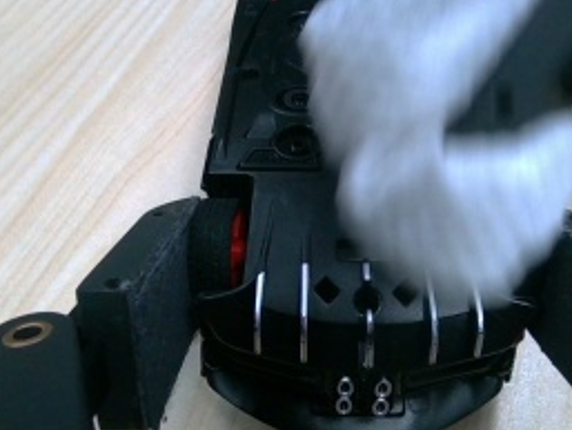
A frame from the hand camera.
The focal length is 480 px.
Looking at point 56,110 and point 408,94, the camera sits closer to point 408,94.
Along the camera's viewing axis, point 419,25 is 0.07 m out.
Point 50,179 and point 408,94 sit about 0.12 m from each other.
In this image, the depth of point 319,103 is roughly 0.08 m.
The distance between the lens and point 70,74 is 0.17 m.
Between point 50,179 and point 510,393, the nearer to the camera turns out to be point 510,393.
